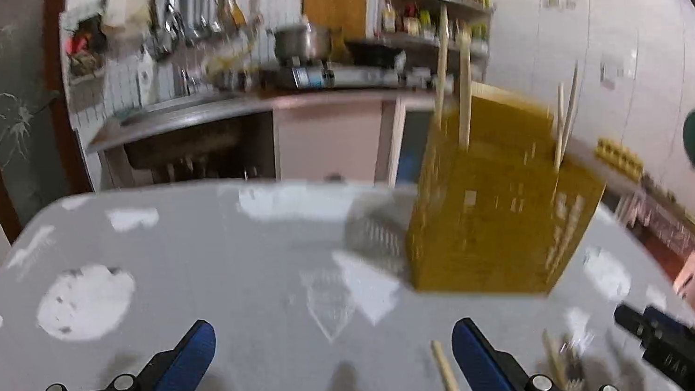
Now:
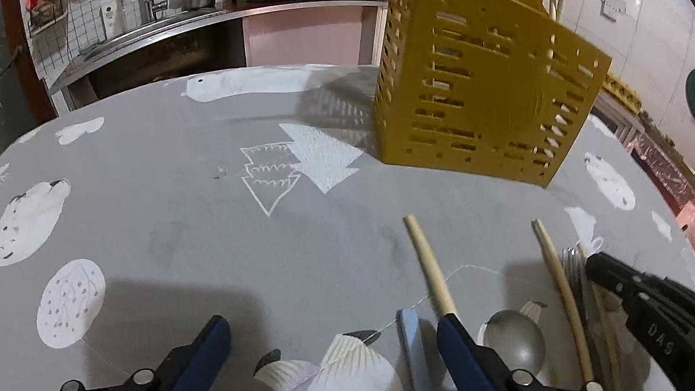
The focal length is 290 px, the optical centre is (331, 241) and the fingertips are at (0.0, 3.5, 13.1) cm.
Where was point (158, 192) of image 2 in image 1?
[232, 309]
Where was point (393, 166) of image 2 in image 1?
[425, 294]
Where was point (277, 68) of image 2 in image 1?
[321, 190]
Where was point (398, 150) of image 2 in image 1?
[429, 280]
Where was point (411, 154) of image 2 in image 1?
[438, 282]
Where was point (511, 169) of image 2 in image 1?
[518, 287]
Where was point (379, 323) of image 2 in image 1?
out of view
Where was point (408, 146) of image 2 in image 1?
[437, 278]
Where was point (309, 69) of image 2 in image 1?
[350, 196]
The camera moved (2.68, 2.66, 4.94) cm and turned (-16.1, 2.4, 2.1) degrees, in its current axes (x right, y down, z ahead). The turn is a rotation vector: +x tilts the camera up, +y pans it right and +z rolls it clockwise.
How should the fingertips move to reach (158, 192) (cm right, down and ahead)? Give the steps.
Same point in image 1: (232, 309)
Lens distortion: too large to triangulate
Estimated depth ≈ 16.0 cm
Right of the camera ≈ -11.2 cm
Down from the camera ≈ -3.1 cm
From the fingertips = (right, down, depth) − fingertips = (-11.2, -3.1, 16.0) − (0.0, 3.5, 13.1) = (-11.2, -6.6, 2.9) cm
If I closed now, would that point be between the fingertips? no
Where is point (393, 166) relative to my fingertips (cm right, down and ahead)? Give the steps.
Same point in image 1: (425, 294)
Lens distortion: too large to triangulate
Estimated depth ≈ 18.7 cm
Right of the camera ≈ 4.2 cm
Down from the camera ≈ -5.0 cm
From the fingertips = (right, down, depth) − fingertips = (4.2, -5.0, 18.7) − (0.0, 3.5, 13.1) = (4.2, -8.5, 5.6) cm
If I closed now, would that point be between the fingertips? no
